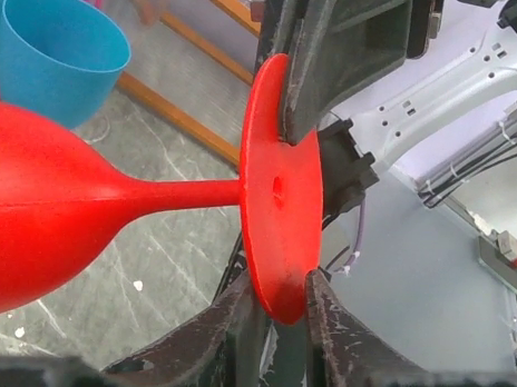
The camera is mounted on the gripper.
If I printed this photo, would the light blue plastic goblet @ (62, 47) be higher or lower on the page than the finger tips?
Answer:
The light blue plastic goblet @ (62, 47) is higher in the photo.
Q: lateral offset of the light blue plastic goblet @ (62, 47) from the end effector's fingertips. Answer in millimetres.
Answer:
The left/right gap between the gripper fingers and the light blue plastic goblet @ (62, 47) measures 184 millimetres left.
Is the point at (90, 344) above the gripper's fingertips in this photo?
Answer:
No.
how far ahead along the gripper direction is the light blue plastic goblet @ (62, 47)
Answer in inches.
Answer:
Projected onto the approach axis, the distance from the fingertips to the light blue plastic goblet @ (62, 47) comes to 10.1 inches.
